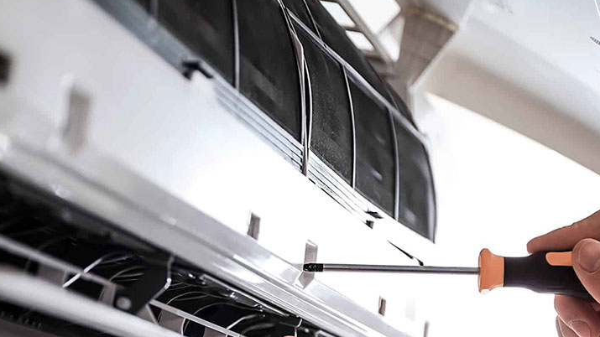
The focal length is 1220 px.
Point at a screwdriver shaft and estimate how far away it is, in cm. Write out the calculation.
Pixel: (387, 268)
Edges: (304, 267), (479, 271)
Apparent span = √((479 - 304)² + (271 - 267)²) = 175 px
Actual span ≈ 10.0 cm
Distance = focal length · actual span / apparent span = 1220 · 10.0 / 175 = 69.7 cm
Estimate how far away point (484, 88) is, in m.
0.966
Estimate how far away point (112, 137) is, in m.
0.534
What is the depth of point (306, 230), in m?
0.681
